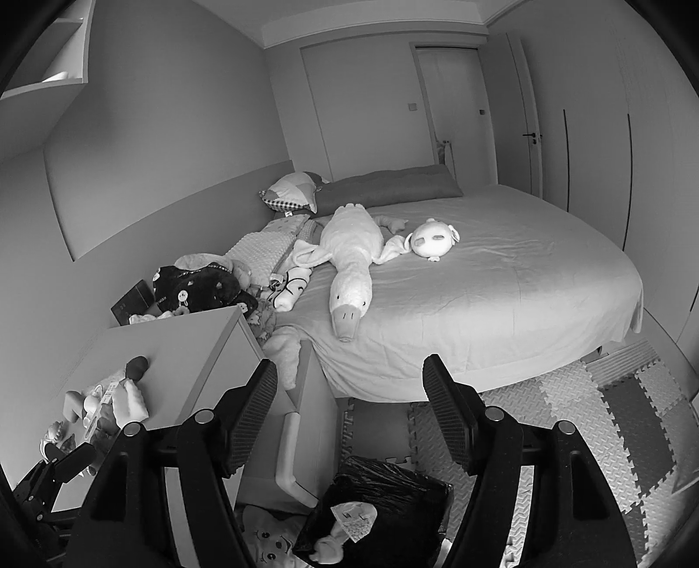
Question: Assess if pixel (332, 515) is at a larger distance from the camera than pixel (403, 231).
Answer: no

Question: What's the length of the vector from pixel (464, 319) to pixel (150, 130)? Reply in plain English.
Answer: Just about 136.5 cm.

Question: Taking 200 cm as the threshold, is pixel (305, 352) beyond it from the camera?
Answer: no

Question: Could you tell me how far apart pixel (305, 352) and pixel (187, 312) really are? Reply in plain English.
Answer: Looks like 37.2 cm.

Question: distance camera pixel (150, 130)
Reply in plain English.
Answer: It's roughly 68.9 cm from the lens.

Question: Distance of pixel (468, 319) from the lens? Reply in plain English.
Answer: The depth is 78.6 cm.

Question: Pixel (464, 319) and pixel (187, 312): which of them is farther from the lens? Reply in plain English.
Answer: The more distant is pixel (464, 319).

